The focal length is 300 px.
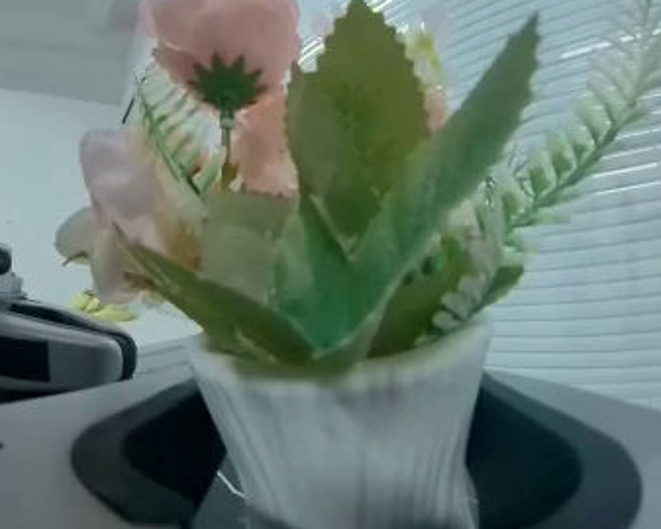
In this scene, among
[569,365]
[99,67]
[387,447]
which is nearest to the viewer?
[387,447]

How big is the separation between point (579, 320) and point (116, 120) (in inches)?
125.50

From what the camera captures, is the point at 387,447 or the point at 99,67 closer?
the point at 387,447

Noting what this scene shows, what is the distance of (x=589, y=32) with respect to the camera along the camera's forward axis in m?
0.24

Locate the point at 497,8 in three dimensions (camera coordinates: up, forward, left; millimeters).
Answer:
(392, 320, -263)

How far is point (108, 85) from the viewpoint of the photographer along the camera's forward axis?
2.09m

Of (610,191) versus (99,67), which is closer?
(610,191)

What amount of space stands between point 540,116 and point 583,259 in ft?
0.69

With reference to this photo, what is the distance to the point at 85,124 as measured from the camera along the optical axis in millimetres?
1996

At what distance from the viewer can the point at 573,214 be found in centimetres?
33.8

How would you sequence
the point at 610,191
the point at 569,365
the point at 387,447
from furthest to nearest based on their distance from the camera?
the point at 569,365, the point at 610,191, the point at 387,447

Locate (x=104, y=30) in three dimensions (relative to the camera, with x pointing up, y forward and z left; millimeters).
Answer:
(2273, 2000, 2329)

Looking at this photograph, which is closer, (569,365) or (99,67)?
(569,365)

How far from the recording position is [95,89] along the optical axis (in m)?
2.04

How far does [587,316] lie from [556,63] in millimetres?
361

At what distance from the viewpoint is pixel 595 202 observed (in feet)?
1.04

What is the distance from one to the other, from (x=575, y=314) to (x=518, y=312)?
0.09m

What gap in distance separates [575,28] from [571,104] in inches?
4.64

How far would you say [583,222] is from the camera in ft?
1.09

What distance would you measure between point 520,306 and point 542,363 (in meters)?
0.10

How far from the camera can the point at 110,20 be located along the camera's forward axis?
1.91 m

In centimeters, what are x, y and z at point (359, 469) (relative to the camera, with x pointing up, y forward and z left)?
(-4.6, 6.1, -0.6)

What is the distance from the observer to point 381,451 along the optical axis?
0.06 m
